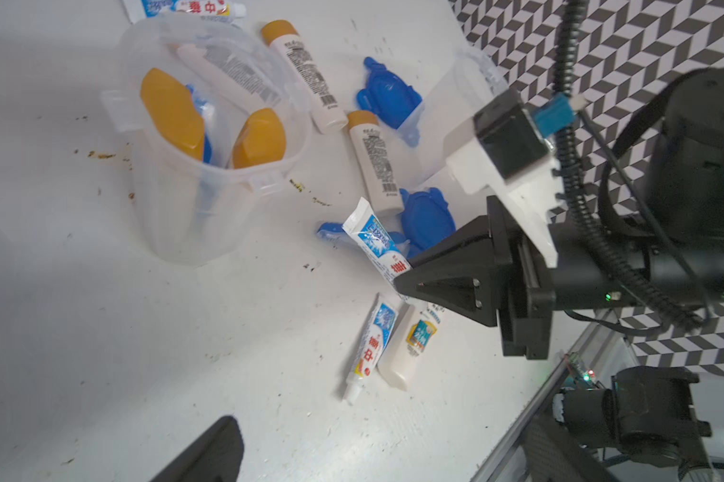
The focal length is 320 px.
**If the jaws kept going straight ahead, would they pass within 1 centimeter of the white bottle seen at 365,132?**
nope

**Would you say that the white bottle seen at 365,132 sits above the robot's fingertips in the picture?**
yep

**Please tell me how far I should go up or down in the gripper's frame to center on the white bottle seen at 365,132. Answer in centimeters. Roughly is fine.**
3 centimeters up

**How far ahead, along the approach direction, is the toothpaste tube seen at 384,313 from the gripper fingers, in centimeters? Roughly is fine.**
~20 centimeters

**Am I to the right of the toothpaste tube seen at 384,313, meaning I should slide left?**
nope

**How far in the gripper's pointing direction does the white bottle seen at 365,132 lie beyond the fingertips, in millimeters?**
~321 millimeters

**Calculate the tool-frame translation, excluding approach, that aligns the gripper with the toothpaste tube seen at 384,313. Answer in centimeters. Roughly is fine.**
1 centimeter right; 12 centimeters down

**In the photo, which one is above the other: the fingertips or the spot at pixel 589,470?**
the fingertips

